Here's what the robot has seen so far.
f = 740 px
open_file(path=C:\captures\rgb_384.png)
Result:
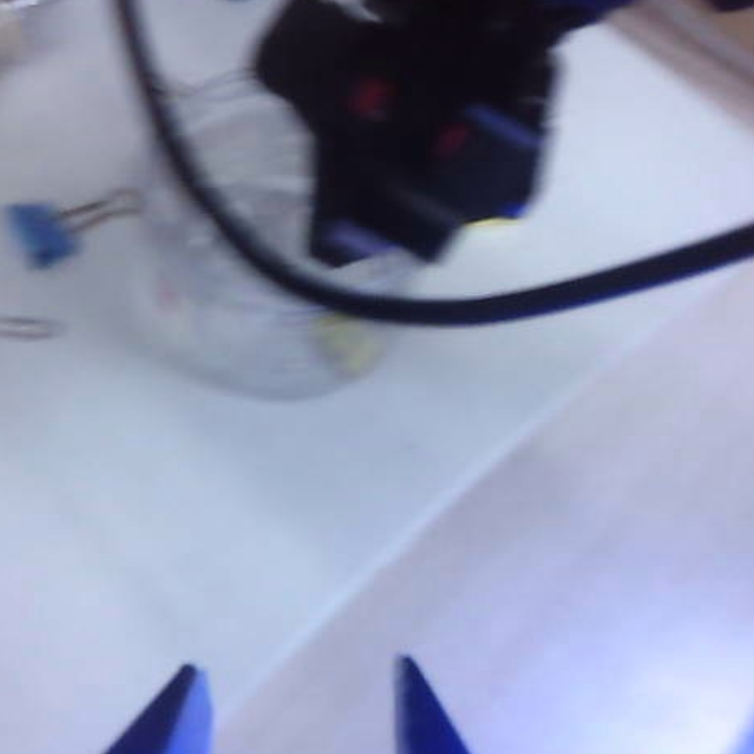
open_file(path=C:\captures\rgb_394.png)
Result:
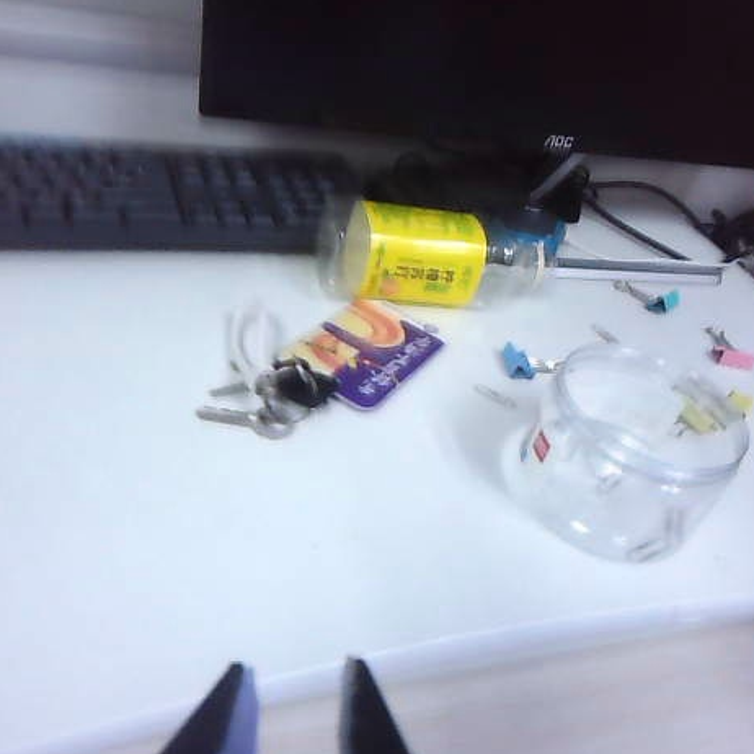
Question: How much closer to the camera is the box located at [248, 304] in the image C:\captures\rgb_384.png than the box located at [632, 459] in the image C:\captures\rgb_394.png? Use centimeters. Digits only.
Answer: 5.2

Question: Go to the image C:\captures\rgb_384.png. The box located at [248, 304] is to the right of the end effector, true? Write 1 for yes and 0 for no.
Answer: 0

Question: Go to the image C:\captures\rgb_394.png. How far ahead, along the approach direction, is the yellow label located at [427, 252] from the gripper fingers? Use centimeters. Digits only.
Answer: 40.5

